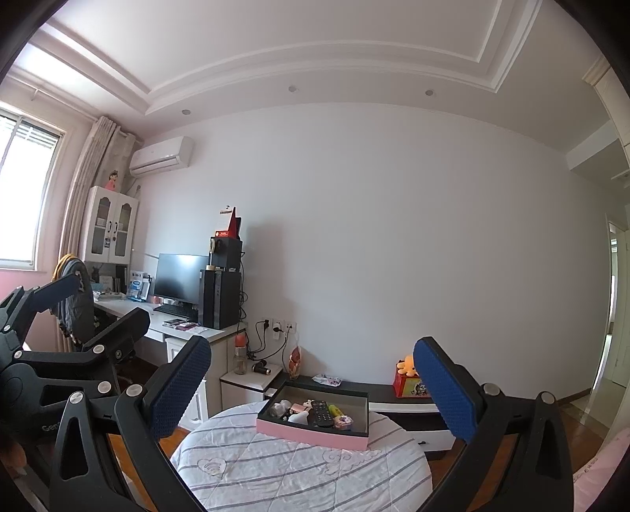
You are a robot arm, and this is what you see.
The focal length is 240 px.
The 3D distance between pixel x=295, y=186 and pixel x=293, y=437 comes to 1.6m.
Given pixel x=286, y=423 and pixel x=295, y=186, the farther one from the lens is pixel x=295, y=186.
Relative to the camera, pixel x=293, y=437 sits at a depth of 0.5m.
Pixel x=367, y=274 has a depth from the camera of 1.6m.
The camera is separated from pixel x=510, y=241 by 1.4m.
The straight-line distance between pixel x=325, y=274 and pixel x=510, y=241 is 1.5m.
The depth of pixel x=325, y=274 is 1.7m.
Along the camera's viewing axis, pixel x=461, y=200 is 1.5m out.
